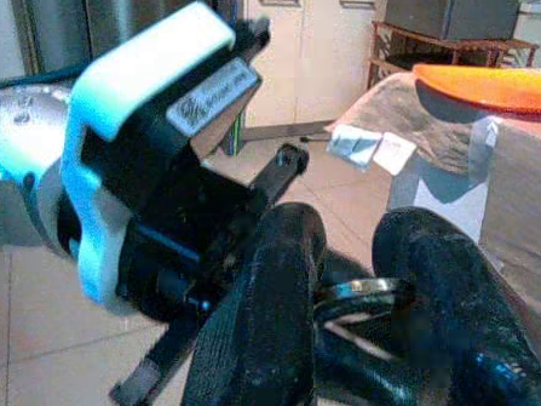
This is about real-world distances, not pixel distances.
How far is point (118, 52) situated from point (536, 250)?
1.874ft

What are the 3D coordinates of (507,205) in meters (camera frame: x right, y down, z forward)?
(0.291, 0.003, 0.575)

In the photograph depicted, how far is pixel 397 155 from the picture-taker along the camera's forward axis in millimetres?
728

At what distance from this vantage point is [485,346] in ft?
0.193

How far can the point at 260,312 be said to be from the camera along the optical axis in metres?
0.066

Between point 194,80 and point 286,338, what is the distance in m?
0.073

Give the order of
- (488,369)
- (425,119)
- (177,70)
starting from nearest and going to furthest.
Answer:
1. (488,369)
2. (177,70)
3. (425,119)

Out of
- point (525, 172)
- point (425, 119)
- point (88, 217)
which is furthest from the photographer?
point (425, 119)

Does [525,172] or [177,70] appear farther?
[525,172]

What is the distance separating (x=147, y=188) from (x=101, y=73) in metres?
0.030

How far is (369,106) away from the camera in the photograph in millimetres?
762

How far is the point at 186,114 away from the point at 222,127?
0.85 inches

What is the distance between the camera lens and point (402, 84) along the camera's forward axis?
706 millimetres

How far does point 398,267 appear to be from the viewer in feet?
0.282

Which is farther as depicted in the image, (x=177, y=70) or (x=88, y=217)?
(x=88, y=217)

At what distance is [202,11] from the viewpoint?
4.70 inches

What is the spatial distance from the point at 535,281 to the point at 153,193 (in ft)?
1.876

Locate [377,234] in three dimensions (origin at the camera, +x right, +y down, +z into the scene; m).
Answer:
(0.022, 0.006, 0.097)

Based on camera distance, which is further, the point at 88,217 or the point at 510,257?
the point at 510,257

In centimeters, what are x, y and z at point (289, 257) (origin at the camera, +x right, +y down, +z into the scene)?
(0.3, 0.9, 7.8)

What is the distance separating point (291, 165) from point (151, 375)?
94mm

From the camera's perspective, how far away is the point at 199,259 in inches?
5.92

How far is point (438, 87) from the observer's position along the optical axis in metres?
0.625
